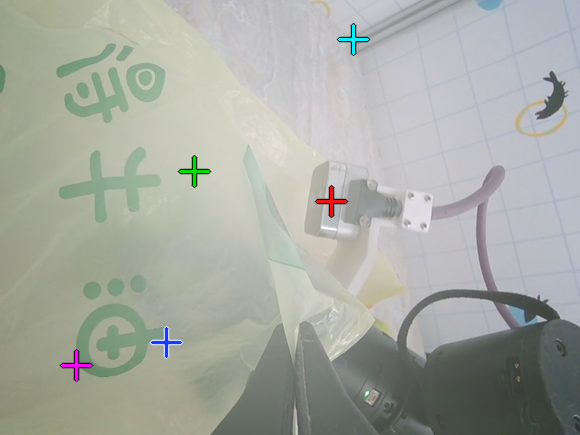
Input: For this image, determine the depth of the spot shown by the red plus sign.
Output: 18.1 centimeters.
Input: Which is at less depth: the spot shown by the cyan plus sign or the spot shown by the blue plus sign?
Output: The spot shown by the blue plus sign.
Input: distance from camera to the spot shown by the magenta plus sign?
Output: 15.5 centimeters.
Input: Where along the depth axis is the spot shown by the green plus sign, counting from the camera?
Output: 18.5 centimeters.
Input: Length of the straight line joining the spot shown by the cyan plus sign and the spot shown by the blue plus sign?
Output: 82.2 centimeters.
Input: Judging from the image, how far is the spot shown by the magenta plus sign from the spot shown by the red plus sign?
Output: 13.9 centimeters.
